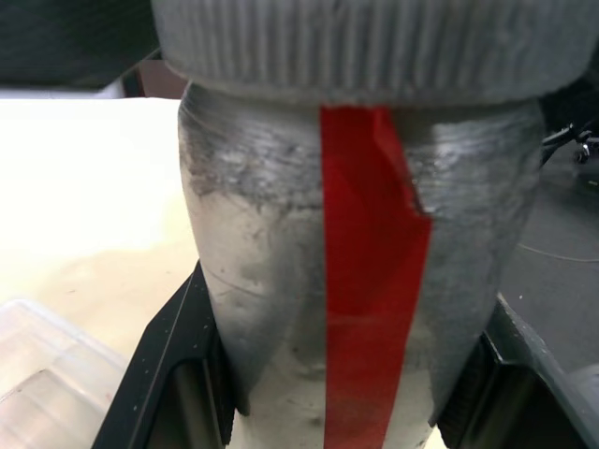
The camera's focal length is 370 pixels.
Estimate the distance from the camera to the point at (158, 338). Approx. 62 mm
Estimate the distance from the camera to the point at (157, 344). Approx. 61 mm
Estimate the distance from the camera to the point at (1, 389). Approx. 213 mm
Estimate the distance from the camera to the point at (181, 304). Approx. 68 mm
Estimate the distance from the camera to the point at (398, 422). Approx. 61 mm
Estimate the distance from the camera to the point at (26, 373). Approx. 220 mm
